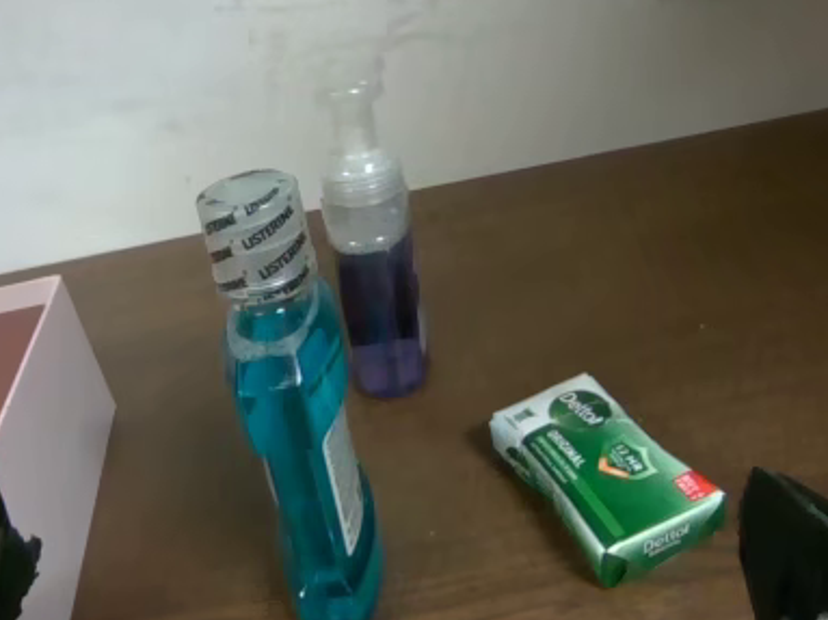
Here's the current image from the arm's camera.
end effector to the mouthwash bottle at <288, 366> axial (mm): 108
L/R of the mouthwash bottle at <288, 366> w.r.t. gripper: left
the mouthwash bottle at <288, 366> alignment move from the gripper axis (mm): 18 left; 44 down
